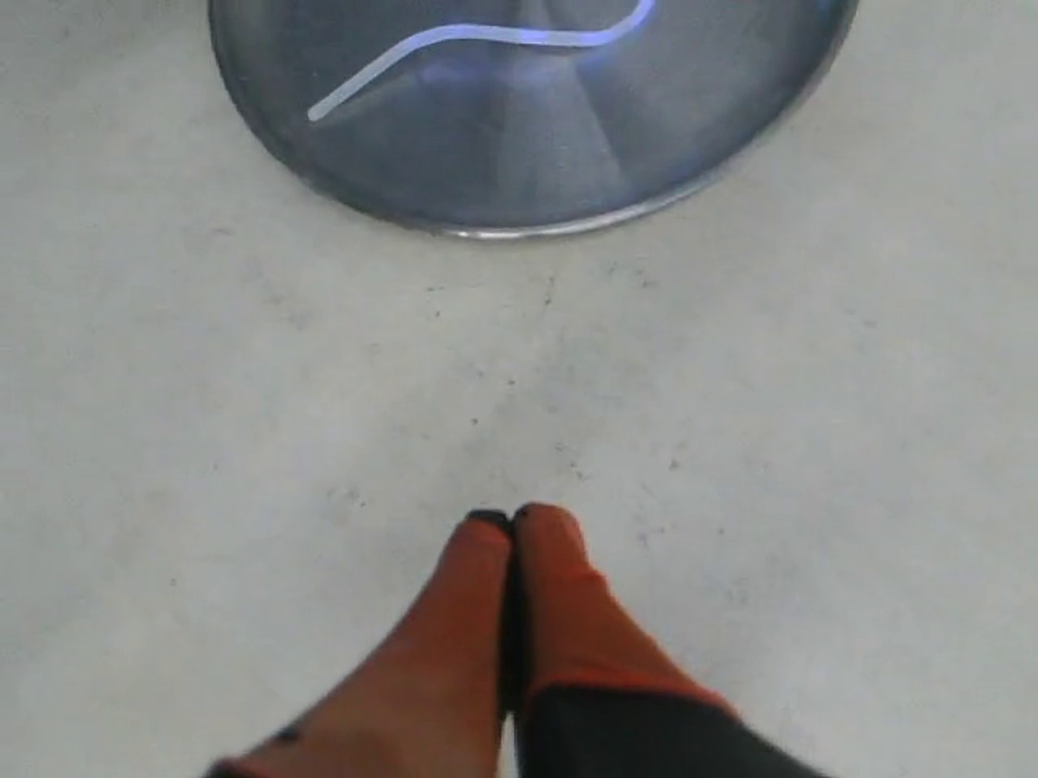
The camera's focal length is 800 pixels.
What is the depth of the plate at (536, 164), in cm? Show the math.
Actual size ≈ 20.4 cm
Edge pixels: (245, 119), (776, 119)
Apparent size = 776 − 245 = 531 px
Distance = focal length × actual size / apparent size = 800 × 20.4 / 531 = 30.7 cm
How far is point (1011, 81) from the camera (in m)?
0.301
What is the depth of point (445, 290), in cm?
30.2
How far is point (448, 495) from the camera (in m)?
0.276
